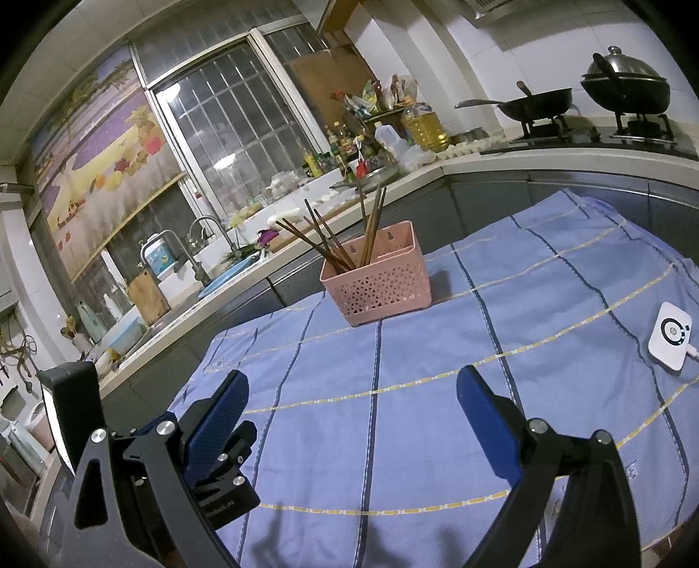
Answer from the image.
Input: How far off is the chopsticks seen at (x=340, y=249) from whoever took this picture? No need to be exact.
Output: Around 19 inches.
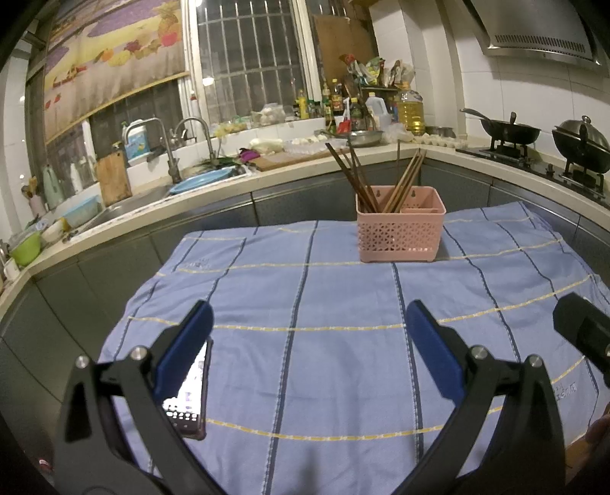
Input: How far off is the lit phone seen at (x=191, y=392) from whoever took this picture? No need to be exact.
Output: Around 9 inches.
